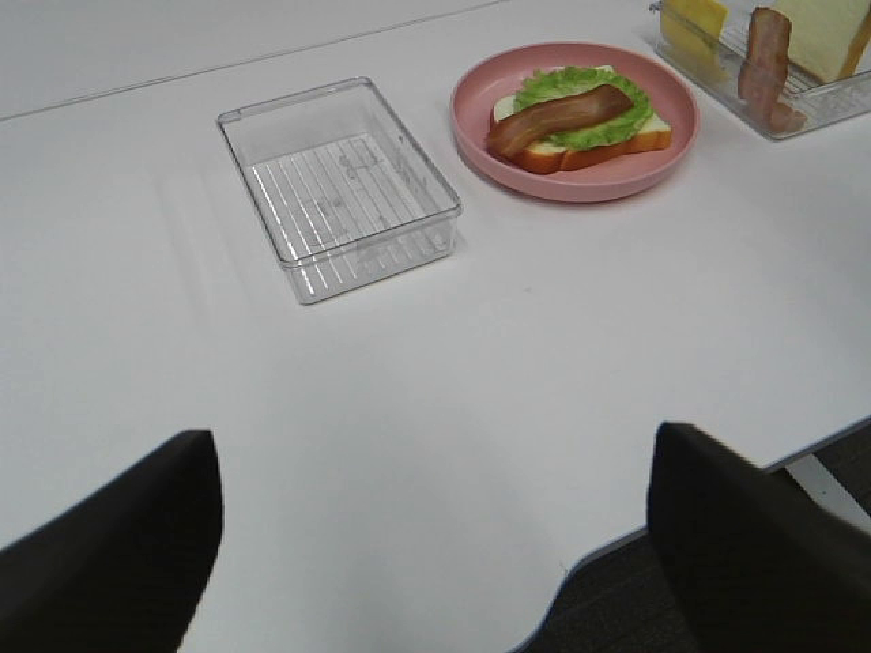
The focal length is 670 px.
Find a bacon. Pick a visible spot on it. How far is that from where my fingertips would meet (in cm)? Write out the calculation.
Where the fingertips would meet: at (432, 473), depth ~ 12.1 cm
Bacon: at (585, 109), depth ~ 55.8 cm
Ahead = object depth - fingertip depth = 55.8 - 12.1 = 43.7 cm
Right of the fingertips ~ 12.7 cm
Down from the fingertips ~ -18.7 cm
Total distance = sqrt(ahead**2 + right**2 + down**2) = sqrt(43.7**2 + 12.7**2 + (-18.7)**2) = 49.2 cm
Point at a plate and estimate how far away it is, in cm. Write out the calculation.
Location: (623, 176)
Edge pixels: (452, 122), (697, 122)
Span in pixels = 697 - 452 = 245 px
Actual span ~ 20.4 cm
Depth = focal length * actual span / span in pixels = 670 * 20.4 / 245 = 55.8 cm
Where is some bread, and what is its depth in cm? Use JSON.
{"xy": [830, 37], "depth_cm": 61.1}
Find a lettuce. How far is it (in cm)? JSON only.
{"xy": [569, 80], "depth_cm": 60.6}
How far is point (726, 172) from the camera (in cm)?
56.3
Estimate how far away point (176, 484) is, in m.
0.100
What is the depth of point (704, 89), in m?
0.641
